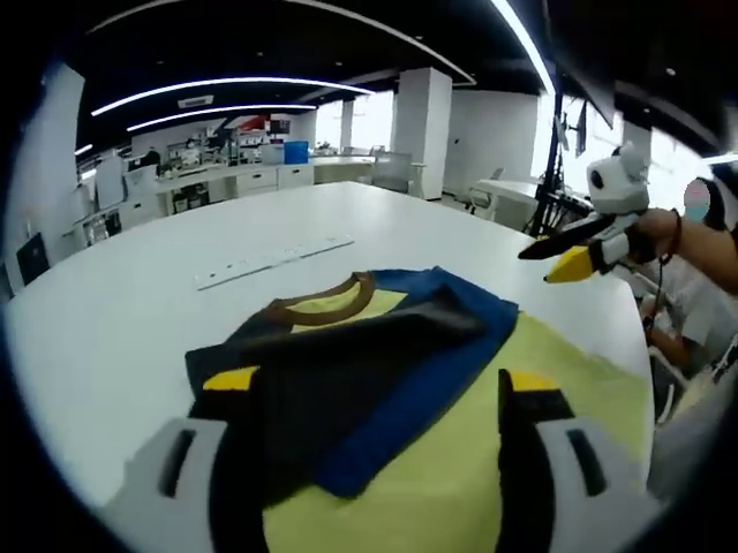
What distance separates the folded garment at (381, 346) from the camera?

9 inches

Figure out whether the yellow template sheet at (565, 351) or the surface at (249, 279) is nearer the camera.

the yellow template sheet at (565, 351)

Does the surface at (354, 449) sit beyond the 2 inches mark from the camera?

yep

The surface at (231, 134) is further than the thin white strip at (271, 262) by how much?

152 inches

Now determine: the surface at (509, 221) or the surface at (343, 114), which is farther from the camera?

the surface at (343, 114)

Let me know the depth of the surface at (225, 107).

158 inches

At what distance from the camera does the surface at (258, 333) appear?

9 inches

